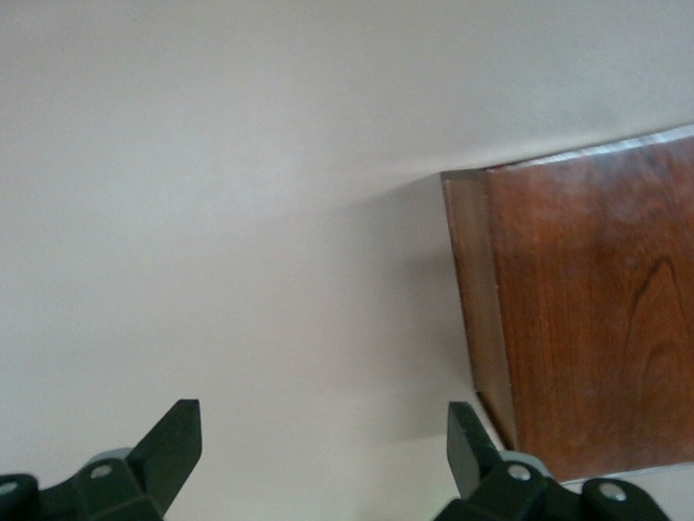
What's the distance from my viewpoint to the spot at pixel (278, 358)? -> About 65.2 centimetres
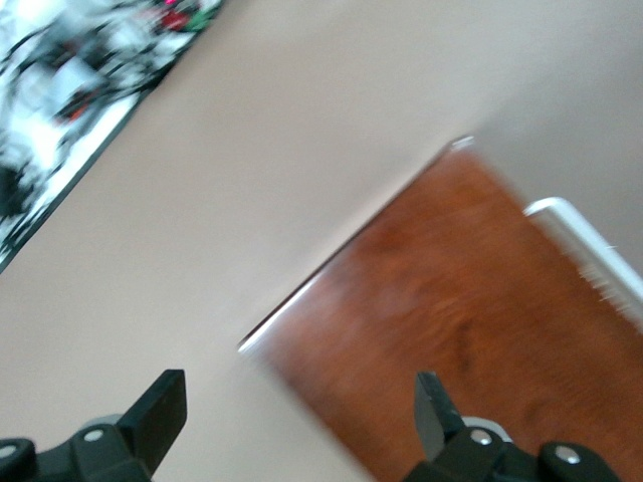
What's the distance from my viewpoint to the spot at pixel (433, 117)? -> About 50.1 centimetres
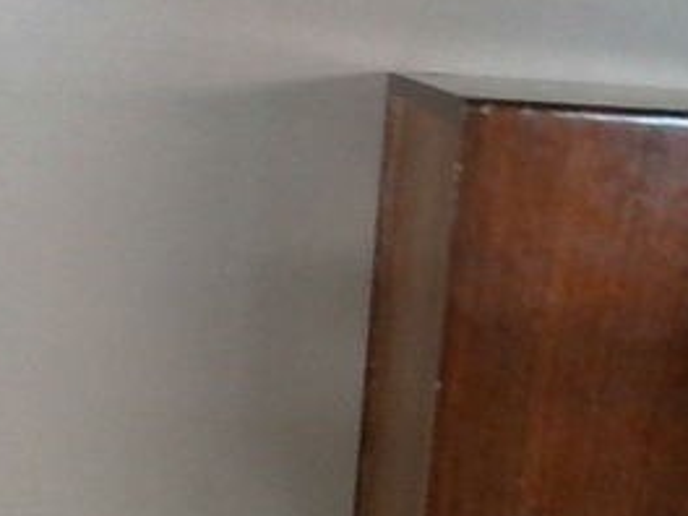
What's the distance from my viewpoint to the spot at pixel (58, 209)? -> About 58.6 centimetres
